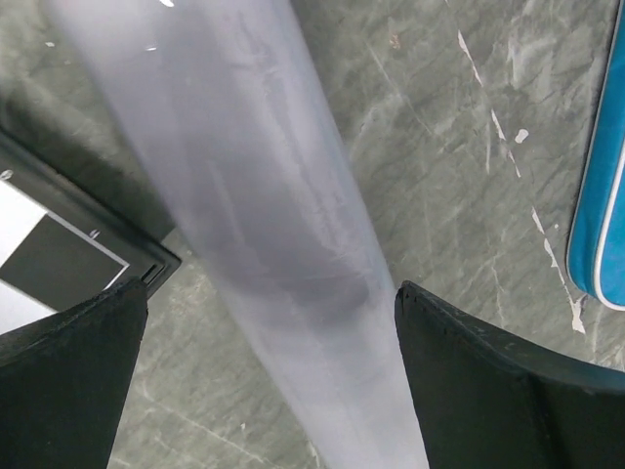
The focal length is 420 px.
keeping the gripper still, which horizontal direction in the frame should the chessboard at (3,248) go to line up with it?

right

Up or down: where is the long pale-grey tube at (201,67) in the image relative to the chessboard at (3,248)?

up

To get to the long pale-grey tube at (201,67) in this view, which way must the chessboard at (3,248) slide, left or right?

right

